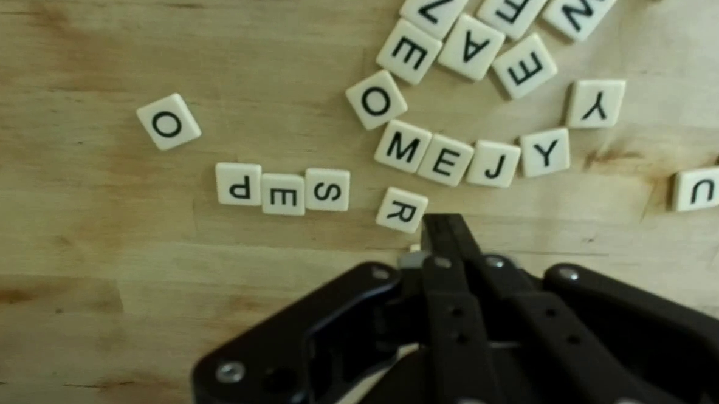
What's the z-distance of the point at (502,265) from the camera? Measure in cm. Depth: 12.6 cm.
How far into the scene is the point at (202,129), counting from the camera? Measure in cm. Roughly 18.2 cm.
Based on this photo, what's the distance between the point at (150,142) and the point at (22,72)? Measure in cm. Roughly 5.1 cm.
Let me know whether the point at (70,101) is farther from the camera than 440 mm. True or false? false
